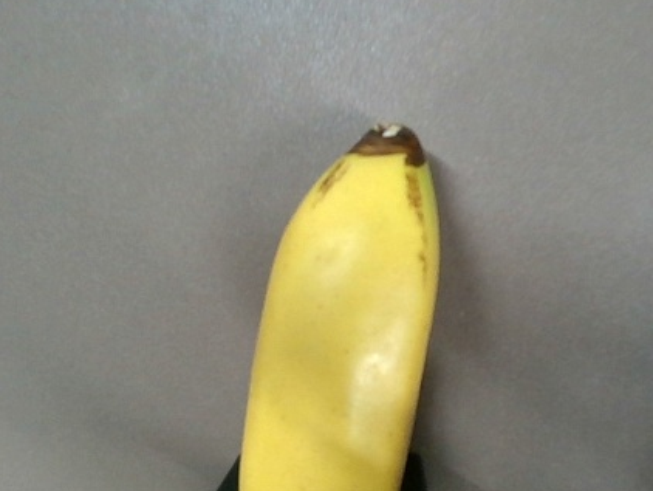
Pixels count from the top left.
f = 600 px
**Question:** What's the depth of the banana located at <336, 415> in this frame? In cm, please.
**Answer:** Close to 11.8 cm.

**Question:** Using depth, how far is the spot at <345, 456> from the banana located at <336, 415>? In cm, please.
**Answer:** About 0.9 cm.

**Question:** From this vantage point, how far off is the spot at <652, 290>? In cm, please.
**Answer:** 13.7 cm, roughly.

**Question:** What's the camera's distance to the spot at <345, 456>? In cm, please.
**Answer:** It's about 11.8 cm away.

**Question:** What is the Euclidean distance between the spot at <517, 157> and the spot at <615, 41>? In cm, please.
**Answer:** roughly 3.2 cm

